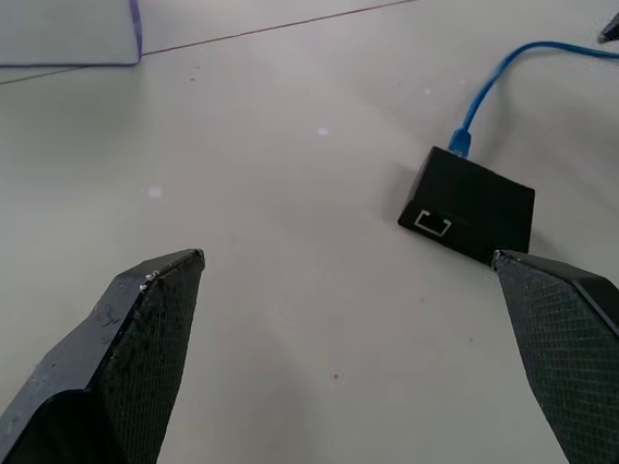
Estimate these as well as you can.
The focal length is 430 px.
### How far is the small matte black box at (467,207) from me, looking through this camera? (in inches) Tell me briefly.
The range from the camera to the small matte black box at (467,207) is 7.7 inches.

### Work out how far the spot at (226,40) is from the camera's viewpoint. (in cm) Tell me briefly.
The z-distance from the camera to the spot at (226,40) is 27.2 centimetres.

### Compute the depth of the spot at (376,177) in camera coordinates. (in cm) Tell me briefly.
The spot at (376,177) sits 22.4 centimetres from the camera.

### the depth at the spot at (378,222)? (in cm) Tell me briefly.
From the lens, the spot at (378,222) is about 20.4 centimetres away.

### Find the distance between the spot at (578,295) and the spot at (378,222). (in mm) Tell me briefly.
As the crow flies, the spot at (578,295) to the spot at (378,222) is 136 millimetres.

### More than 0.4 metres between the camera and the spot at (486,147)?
no

